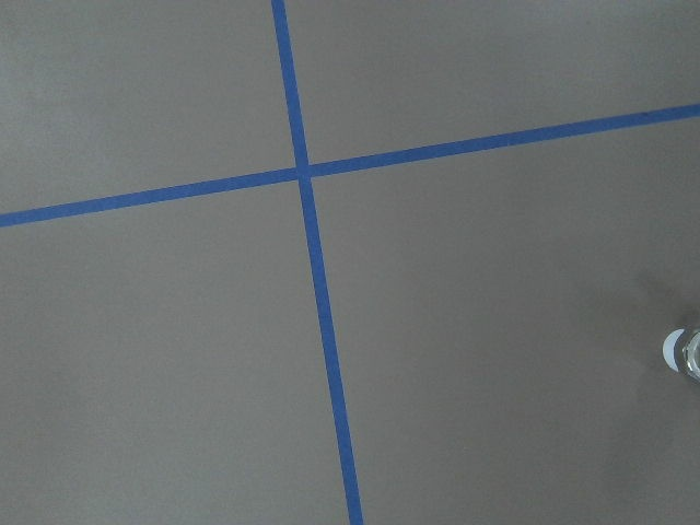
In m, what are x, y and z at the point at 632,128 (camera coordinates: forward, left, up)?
(0.394, -0.220, 0.106)

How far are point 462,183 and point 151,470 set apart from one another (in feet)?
1.070

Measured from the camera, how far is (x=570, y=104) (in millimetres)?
395

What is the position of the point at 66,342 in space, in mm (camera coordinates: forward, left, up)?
(394, 221, -61)

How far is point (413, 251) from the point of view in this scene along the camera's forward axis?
39.3 centimetres

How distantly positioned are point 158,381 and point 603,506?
1.156 feet

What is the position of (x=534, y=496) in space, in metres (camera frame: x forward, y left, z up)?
(0.384, -0.140, -0.175)

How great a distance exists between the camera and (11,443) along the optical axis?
15.41 inches

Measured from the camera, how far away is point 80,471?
1.278ft

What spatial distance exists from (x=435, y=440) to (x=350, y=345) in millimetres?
97

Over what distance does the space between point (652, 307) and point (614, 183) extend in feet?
0.328

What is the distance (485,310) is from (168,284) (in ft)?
0.805

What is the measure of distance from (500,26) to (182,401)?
38.3 centimetres

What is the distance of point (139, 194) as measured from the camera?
39.8cm

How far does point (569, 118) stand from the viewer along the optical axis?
39.5 centimetres

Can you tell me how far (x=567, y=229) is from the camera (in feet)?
1.285

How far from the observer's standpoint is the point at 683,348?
14.45 inches

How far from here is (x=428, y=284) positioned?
39.2 cm
